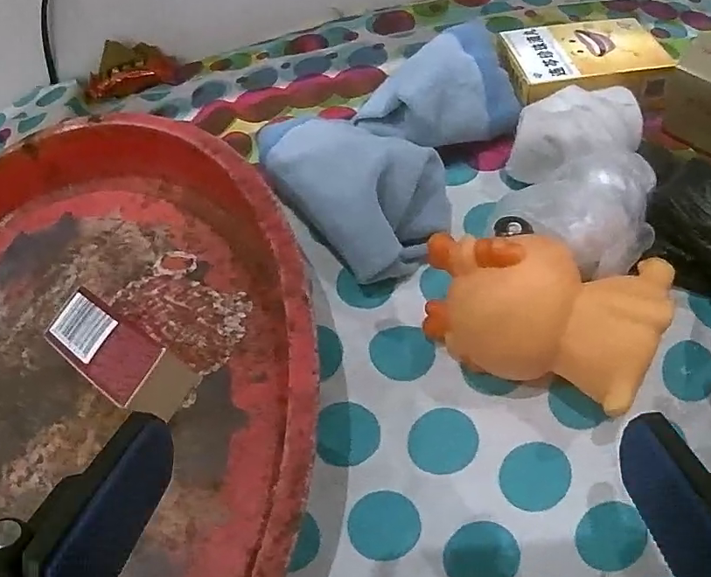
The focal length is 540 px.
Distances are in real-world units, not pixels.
**Question:** Distance of pixel (693,516) relative to pixel (318,244)? Round it. Reply in plain English.
**Answer:** Approximately 0.19 metres.

**Question:** Which is closer to where the photo was taken from, pixel (120,156) or pixel (371,540)? Reply in plain English.
**Answer:** Pixel (371,540), I think.

**Question:** In terms of distance from the camera, does pixel (318,244) exceed pixel (408,173)? Answer yes or no.
**Answer:** yes

**Question:** Depth-wise, which is further back, pixel (120,263) or pixel (561,499)? Reply in plain English.
**Answer:** Pixel (120,263), it's more distant.

**Question:** Tell me the distance from the camera to pixel (693,516). Round it. Reply in plain English.
**Answer:** It's 0.07 metres away.

**Question:** I'm wondering how far pixel (120,156) is from pixel (120,263). Round it. Reply in plain English.
**Answer:** ~0.06 metres

